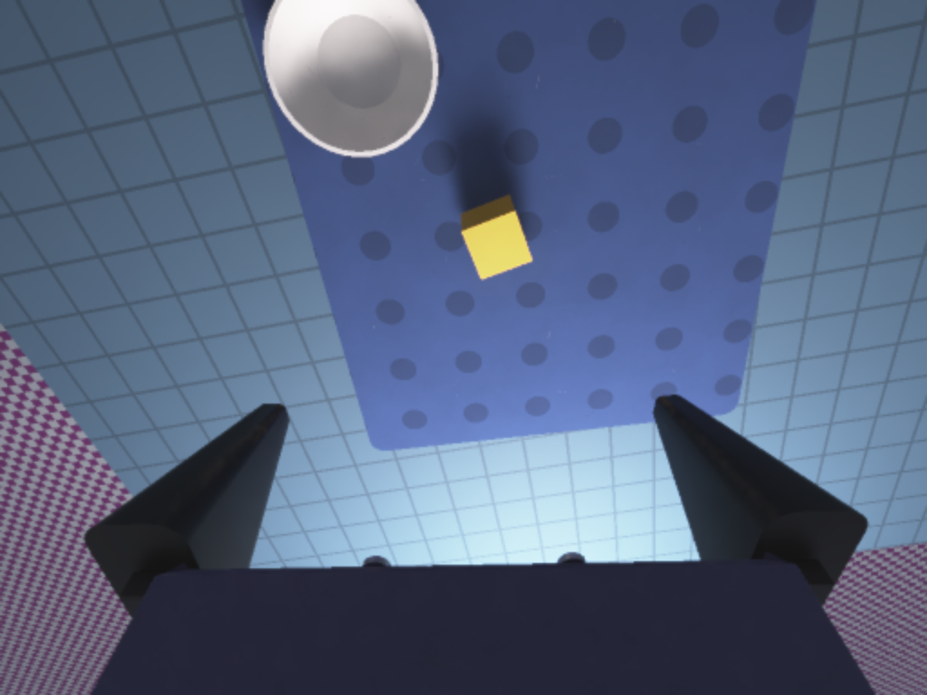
Say whether the arm needs to shift left or right to align with the block. Right
The surface at <498, 127>, left or right of the fingertips, and how much? Right by 23mm
What forward distance along the tool axis separates the fingertips from the bowl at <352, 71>? 256mm
how far do the fingers have to go forward to get to the block 224mm
In image terms, is the bowl left of the end effector? Yes
